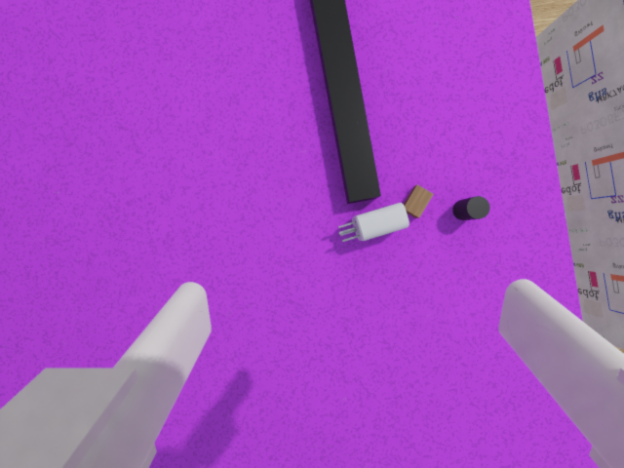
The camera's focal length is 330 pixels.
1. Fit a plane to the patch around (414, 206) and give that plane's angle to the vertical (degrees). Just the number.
90
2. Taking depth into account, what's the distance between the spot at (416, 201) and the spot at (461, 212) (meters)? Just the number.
0.041
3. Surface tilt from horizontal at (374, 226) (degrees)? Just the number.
2
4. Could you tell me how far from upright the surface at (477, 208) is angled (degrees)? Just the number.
90
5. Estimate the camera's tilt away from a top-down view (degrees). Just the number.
0
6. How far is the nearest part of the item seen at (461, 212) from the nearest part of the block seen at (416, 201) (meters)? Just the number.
0.025
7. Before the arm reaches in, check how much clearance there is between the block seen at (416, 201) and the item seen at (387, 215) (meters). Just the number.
0.005
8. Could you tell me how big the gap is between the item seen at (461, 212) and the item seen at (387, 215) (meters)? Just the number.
0.053
